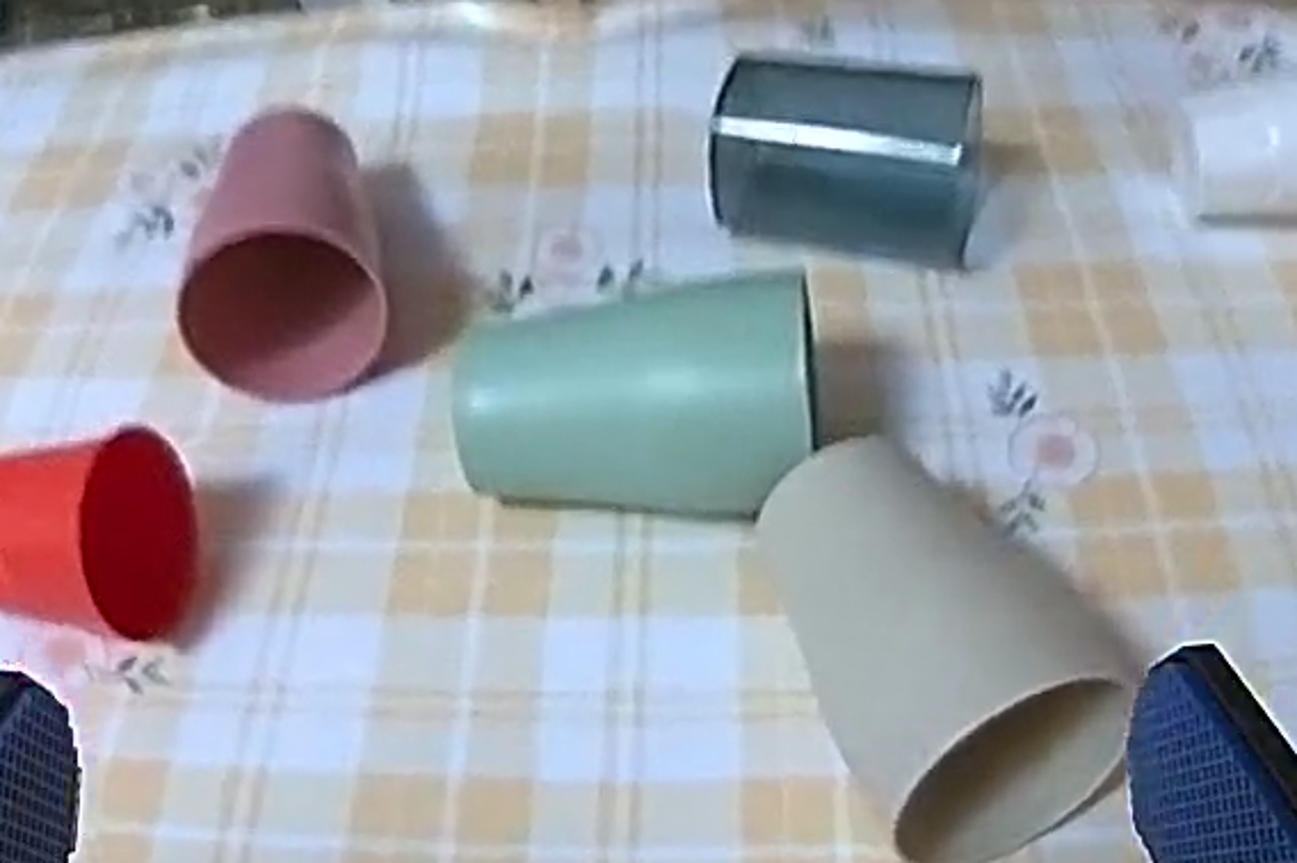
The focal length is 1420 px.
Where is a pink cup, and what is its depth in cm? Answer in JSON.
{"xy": [284, 284], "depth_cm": 51.6}
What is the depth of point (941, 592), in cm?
33.5
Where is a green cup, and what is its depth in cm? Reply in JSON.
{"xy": [642, 391], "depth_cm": 40.4}
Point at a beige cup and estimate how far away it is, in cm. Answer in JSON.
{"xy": [939, 676], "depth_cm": 31.5}
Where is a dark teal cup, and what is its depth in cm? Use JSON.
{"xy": [848, 158], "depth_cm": 48.8}
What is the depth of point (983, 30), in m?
0.63
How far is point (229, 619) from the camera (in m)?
0.42
